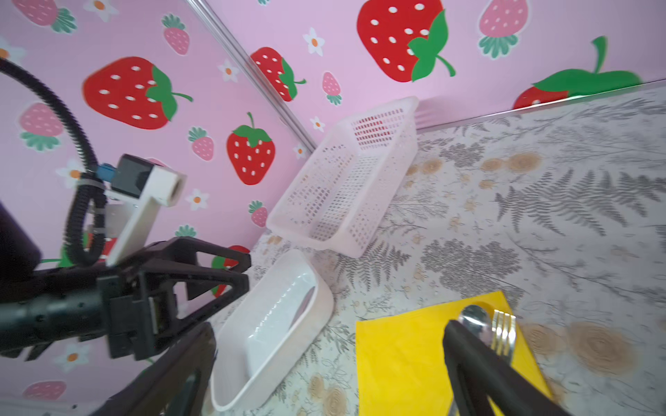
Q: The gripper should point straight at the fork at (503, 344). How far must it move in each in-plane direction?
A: The offset is 18.4 cm to the right and 14.6 cm down.
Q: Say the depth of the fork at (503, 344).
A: 24.4 cm.
